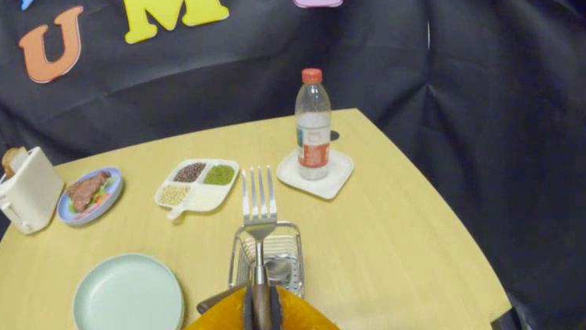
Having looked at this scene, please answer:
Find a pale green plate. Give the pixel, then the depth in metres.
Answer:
(128, 303), 0.246 metres

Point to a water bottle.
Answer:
[313,124]

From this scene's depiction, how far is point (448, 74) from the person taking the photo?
0.68 meters

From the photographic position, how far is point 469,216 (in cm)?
76.1

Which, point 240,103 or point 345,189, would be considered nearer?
point 345,189

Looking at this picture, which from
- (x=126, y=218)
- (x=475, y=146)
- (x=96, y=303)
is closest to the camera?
(x=96, y=303)

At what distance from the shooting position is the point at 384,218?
15.15 inches

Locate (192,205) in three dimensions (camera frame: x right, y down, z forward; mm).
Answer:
(-186, 85, 432)

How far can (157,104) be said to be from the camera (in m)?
0.76

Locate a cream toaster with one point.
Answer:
(27, 191)

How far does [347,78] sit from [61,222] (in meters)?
1.02

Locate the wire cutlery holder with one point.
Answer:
[272,254]

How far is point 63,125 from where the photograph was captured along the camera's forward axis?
2.087ft

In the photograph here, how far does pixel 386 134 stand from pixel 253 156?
607 millimetres

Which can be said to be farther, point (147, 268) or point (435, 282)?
point (147, 268)

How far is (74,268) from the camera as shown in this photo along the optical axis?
11.31 inches

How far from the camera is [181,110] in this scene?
0.79 meters

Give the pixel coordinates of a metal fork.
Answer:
[258, 201]

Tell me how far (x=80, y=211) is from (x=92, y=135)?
19.05 inches

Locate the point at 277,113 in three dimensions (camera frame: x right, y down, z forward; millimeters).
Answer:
(-52, -215, 889)

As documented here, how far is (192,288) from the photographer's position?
28.7 cm

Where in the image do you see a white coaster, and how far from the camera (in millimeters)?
(329,184), 462 millimeters

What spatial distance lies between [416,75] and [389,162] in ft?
1.75
